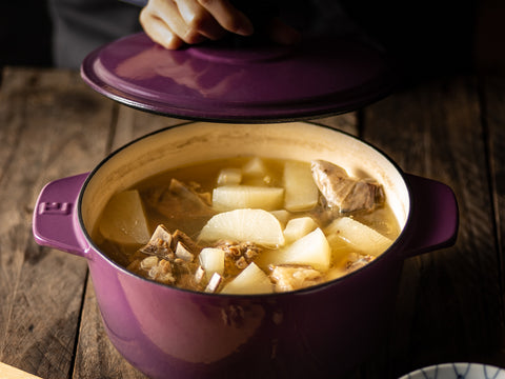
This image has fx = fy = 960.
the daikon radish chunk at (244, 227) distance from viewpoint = 72 centimeters
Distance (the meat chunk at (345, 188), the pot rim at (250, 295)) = 19 centimeters
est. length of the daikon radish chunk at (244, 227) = 6 centimeters
